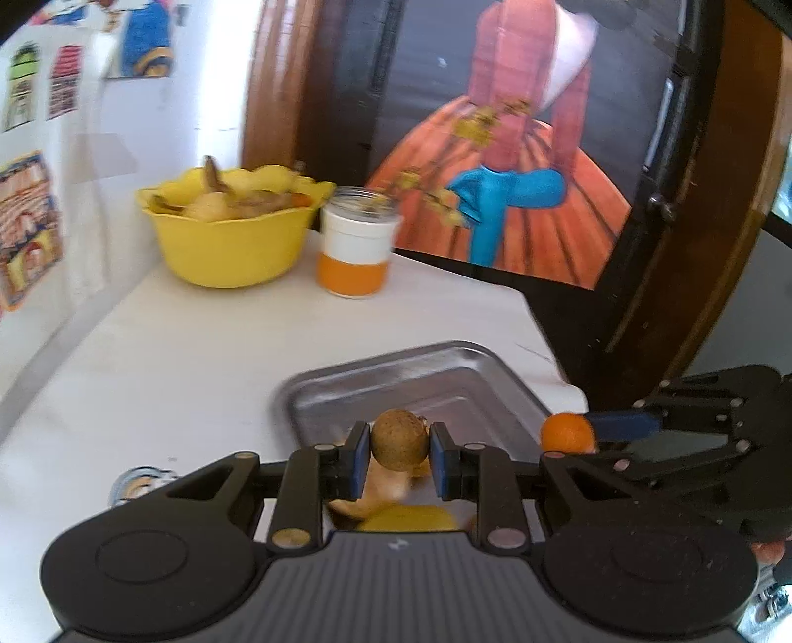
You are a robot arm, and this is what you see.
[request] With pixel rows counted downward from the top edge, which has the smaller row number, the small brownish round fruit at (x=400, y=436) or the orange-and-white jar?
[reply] the orange-and-white jar
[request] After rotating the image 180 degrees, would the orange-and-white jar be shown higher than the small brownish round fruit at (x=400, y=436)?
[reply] no
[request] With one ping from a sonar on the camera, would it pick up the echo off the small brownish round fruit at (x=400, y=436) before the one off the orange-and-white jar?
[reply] yes
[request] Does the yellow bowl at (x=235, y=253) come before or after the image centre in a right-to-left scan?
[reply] after
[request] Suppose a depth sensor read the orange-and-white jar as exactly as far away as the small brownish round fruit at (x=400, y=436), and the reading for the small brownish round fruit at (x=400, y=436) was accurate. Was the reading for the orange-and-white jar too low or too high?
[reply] too low
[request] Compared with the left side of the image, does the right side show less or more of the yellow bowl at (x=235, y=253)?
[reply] less
